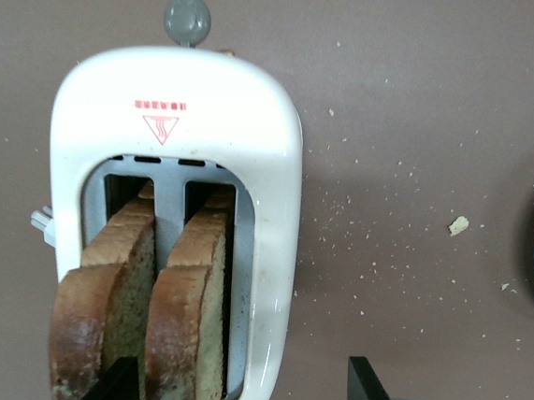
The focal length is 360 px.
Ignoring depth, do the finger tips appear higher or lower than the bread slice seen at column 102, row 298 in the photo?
lower
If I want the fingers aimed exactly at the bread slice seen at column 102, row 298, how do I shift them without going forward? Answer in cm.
left: 5.2 cm and up: 3.8 cm
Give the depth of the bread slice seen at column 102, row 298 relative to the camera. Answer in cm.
13.6 cm
